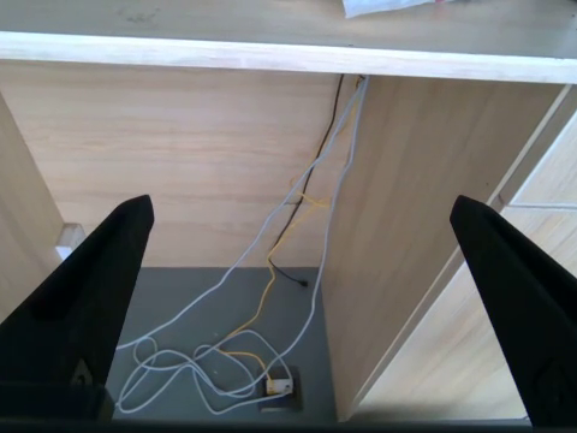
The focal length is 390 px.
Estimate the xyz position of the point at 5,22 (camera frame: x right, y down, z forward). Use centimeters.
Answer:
(-17.1, -11.7, 24.1)

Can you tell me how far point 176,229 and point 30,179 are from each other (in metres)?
0.373

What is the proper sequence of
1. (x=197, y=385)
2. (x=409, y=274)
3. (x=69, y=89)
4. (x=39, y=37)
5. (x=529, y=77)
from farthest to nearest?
1. (x=197, y=385)
2. (x=69, y=89)
3. (x=409, y=274)
4. (x=529, y=77)
5. (x=39, y=37)

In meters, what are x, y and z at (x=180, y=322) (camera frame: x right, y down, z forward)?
(-0.308, 0.308, 1.149)

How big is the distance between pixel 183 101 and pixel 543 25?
2.232ft

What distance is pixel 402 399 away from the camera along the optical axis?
80.7cm

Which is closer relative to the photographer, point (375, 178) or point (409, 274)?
point (409, 274)

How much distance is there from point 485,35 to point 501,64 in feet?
0.123

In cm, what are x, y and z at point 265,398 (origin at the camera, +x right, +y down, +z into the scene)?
(-5.9, 47.5, 103.8)

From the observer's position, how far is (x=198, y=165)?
969mm

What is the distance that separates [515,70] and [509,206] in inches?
6.09

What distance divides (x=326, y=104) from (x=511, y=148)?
1.728 feet

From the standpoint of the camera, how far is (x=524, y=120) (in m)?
0.366

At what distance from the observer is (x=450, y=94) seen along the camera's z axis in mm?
511

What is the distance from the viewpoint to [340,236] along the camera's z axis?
1013mm

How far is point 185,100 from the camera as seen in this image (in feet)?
2.767

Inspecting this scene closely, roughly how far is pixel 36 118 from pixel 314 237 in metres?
0.749

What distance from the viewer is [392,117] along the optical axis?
0.691 meters

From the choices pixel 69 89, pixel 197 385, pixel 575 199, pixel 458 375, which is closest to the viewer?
pixel 575 199

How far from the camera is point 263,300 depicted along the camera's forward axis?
120.6 centimetres

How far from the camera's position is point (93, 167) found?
961 millimetres

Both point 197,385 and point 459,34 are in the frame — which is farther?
point 197,385
